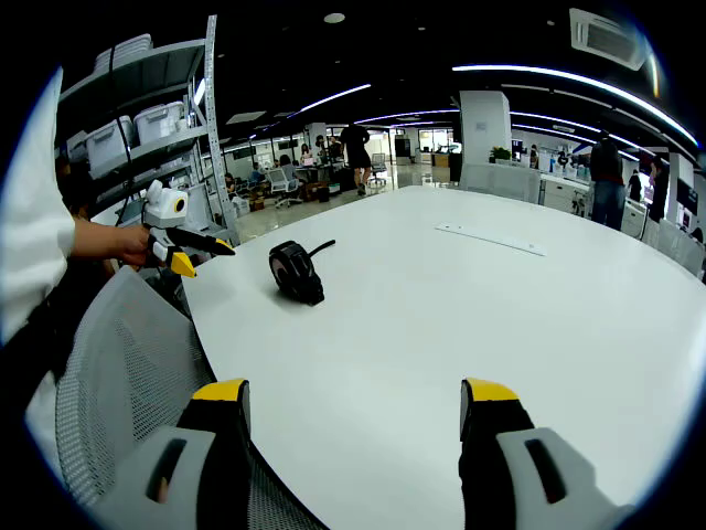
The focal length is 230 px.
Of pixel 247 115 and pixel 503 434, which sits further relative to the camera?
pixel 247 115

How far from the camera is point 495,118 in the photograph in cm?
346.6

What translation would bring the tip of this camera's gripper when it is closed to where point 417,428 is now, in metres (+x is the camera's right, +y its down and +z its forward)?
(0.048, 0.076, 0.042)

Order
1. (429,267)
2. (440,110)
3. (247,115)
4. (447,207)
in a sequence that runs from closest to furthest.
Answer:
(429,267) → (447,207) → (247,115) → (440,110)

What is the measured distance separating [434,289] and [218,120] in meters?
6.038

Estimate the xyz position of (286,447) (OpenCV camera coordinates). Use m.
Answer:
(-0.064, 0.156, 0.158)

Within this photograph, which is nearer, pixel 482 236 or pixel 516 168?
pixel 482 236

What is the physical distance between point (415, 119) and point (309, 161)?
9.699ft

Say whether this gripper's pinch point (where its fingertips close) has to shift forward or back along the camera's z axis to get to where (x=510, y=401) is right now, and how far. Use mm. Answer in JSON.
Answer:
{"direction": "back", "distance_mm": 24}

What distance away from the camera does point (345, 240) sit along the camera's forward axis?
57.3cm

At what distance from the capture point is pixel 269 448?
0.156 meters

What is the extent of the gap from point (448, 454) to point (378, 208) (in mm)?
787

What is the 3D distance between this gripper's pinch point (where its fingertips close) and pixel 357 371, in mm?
118

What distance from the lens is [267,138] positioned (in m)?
5.138

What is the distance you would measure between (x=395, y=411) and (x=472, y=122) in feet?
18.040

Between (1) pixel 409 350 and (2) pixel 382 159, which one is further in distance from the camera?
(2) pixel 382 159

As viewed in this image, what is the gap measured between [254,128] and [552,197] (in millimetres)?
6600

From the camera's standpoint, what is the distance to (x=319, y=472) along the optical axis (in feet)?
0.452

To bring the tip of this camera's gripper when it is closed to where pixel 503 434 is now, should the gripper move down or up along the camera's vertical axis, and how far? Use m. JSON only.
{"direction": "down", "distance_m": 0.017}

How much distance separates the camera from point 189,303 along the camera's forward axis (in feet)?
1.294

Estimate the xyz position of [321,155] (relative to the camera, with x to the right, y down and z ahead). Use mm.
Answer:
(-892, -2889, 5160)

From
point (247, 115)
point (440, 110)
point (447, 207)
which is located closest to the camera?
point (447, 207)

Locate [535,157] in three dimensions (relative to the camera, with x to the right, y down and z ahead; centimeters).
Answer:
(383.1, -249.2, 346.7)

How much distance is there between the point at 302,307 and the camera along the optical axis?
0.349m

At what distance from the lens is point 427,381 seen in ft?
0.693

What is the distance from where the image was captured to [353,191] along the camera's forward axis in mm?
5043

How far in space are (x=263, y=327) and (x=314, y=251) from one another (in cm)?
24.7
